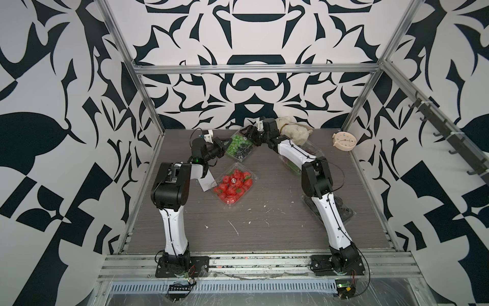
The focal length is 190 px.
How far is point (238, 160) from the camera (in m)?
1.011
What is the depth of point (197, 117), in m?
1.194
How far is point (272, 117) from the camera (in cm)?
89.7
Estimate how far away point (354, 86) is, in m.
1.033
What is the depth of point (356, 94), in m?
1.075
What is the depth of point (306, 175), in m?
0.652
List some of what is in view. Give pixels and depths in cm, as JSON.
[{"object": "strawberry clamshell box", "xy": [238, 181], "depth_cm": 91.4}]
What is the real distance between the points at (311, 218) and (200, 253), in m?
0.509
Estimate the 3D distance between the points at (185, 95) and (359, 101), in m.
0.977
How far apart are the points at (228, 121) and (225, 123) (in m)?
0.026
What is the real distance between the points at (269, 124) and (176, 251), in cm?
59.9
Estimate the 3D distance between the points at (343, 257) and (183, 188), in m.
0.578
